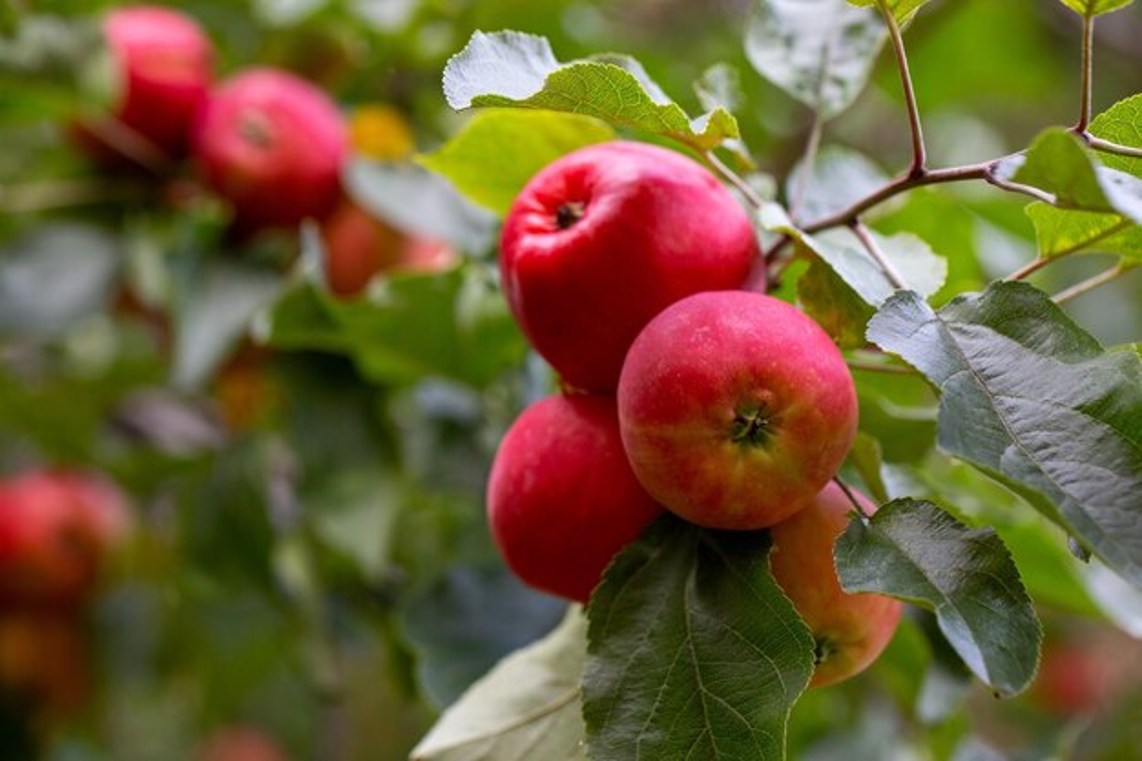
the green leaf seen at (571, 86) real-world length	72 mm.
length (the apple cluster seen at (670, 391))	147 mm.
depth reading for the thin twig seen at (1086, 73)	518 mm.
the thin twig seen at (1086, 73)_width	3 mm.
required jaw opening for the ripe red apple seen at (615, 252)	61 mm.
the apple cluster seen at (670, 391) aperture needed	91 mm.
